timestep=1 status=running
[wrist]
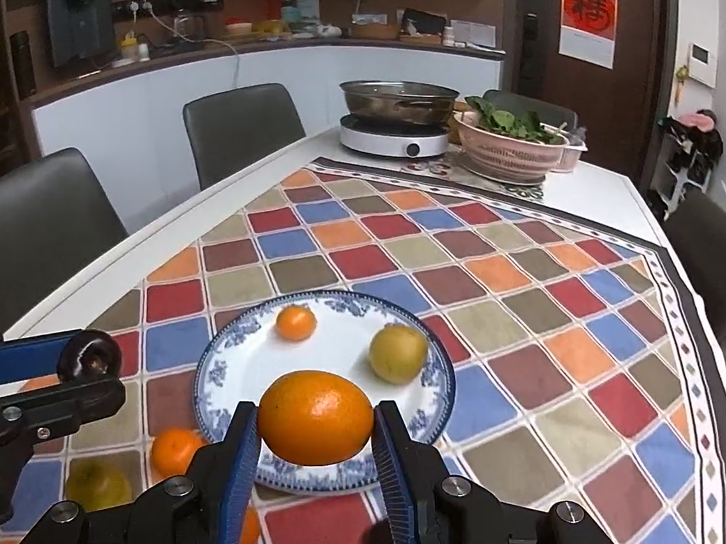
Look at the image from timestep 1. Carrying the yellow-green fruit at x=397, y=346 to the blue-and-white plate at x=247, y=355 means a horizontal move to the left in the frame.
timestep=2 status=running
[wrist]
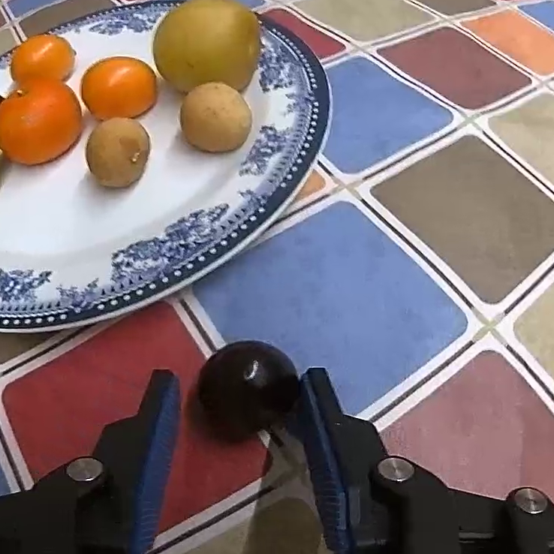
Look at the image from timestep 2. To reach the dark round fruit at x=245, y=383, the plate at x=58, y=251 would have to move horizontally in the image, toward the right.
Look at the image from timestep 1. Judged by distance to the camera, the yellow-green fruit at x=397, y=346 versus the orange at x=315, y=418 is farther.
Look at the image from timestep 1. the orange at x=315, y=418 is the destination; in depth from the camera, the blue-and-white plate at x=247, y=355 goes closer
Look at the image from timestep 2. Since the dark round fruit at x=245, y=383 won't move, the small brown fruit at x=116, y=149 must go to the right in the image to meet it.
